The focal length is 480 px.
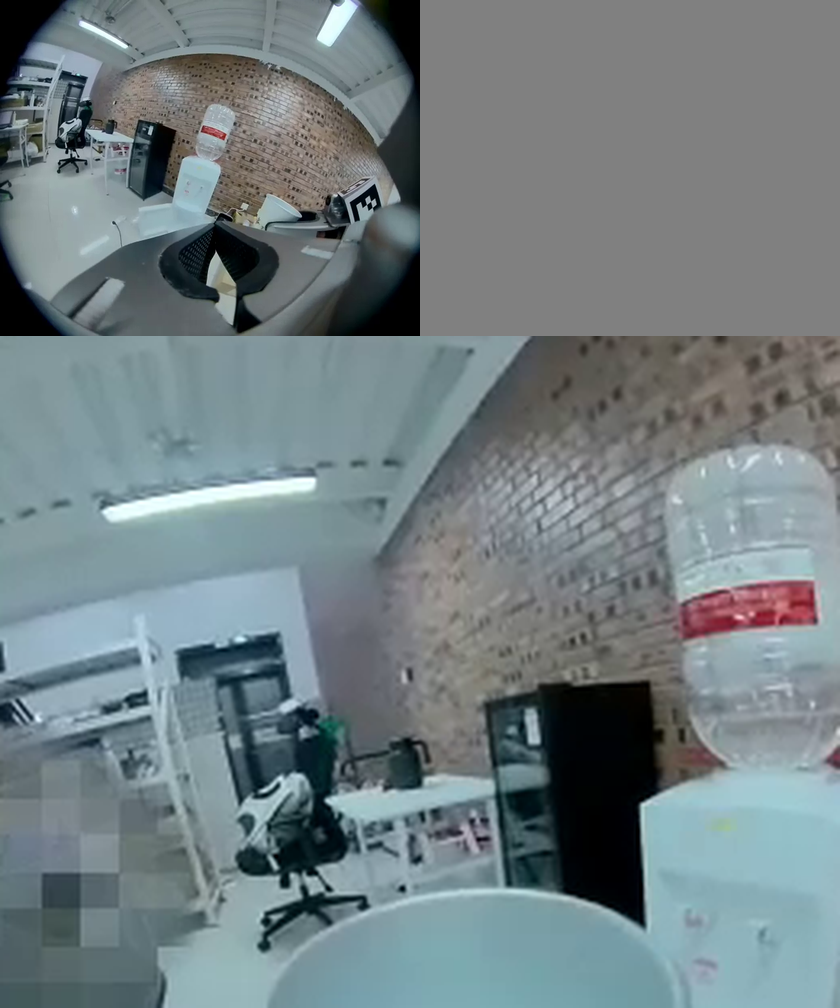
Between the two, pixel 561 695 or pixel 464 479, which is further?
pixel 464 479

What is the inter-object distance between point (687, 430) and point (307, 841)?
2196mm

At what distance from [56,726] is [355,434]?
8.123 feet

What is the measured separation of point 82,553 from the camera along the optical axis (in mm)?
3304

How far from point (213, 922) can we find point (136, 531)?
2710mm

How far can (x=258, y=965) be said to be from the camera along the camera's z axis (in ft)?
6.50

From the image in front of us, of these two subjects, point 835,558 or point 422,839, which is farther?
point 422,839

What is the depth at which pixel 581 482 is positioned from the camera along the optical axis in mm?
1622

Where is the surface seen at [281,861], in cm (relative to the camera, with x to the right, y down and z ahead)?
(-68.2, 86.3, 216.2)

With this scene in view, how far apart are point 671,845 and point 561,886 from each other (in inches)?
27.95

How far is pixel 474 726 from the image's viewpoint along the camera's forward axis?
264.9cm

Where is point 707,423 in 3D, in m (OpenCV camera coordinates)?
(0.670, -0.663, 1.123)

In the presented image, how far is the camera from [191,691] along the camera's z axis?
13.324ft

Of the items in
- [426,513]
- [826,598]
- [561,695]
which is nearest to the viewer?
[826,598]

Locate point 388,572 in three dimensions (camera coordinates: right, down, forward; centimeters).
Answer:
(-24.2, -75.2, 385.3)

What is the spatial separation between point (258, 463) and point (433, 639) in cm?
157.9

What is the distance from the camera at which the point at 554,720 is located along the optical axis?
123.9cm

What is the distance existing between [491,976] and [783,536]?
0.64m

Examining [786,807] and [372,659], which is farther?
[372,659]

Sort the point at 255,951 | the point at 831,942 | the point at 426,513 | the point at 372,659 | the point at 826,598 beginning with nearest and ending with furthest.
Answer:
the point at 831,942, the point at 826,598, the point at 255,951, the point at 426,513, the point at 372,659

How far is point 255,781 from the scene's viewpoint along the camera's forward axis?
4147 millimetres

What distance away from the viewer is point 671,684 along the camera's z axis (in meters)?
1.30

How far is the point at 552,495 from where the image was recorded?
1.78m
